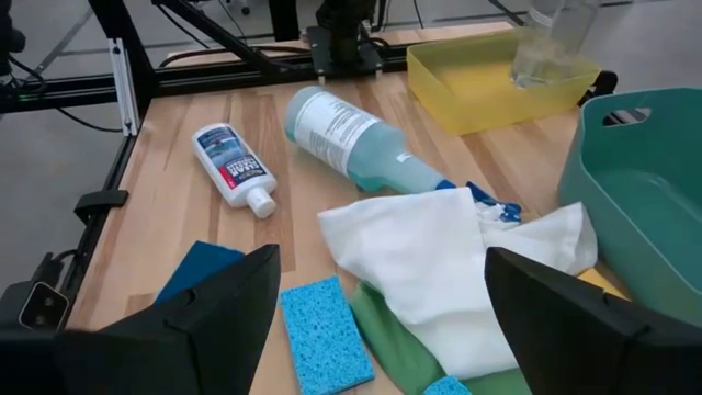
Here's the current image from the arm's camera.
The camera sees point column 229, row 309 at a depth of 7.3 cm.
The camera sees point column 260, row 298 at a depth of 8.9 cm.
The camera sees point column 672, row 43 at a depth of 274.3 cm.
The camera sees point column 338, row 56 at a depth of 65.2 cm.
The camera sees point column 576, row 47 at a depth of 53.8 cm.
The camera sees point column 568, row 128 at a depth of 55.6 cm.
